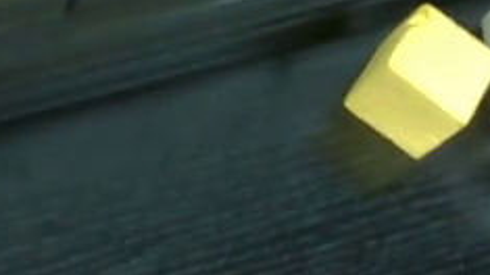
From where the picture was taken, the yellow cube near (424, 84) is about 18 in away.
